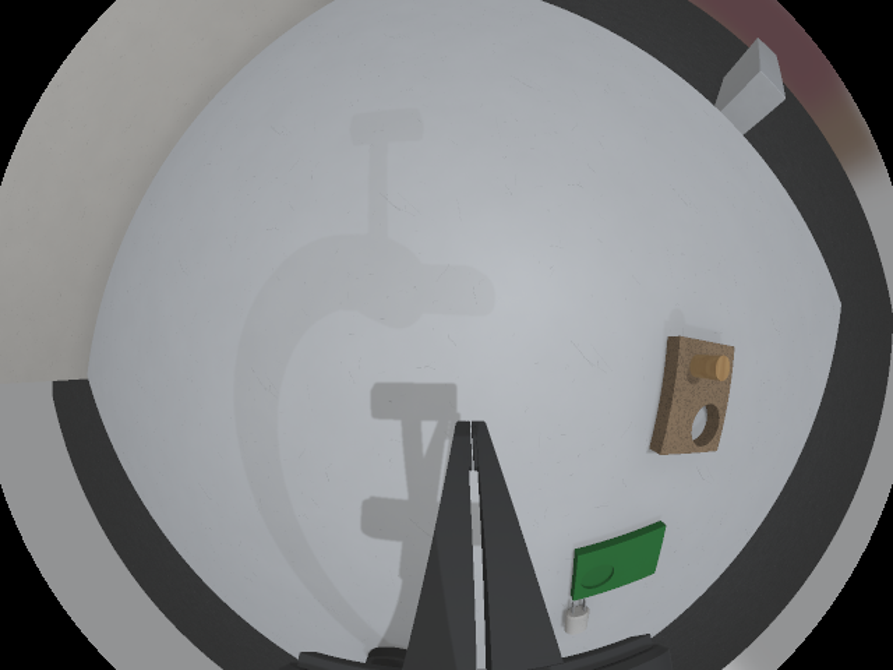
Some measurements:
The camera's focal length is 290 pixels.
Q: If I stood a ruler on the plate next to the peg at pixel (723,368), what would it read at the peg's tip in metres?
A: 0.032 m
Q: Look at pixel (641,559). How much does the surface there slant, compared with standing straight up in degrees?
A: 90 deg
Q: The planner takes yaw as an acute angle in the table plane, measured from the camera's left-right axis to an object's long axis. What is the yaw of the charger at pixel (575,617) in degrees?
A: 81 deg
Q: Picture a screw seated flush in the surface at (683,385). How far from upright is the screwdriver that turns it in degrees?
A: 1 deg
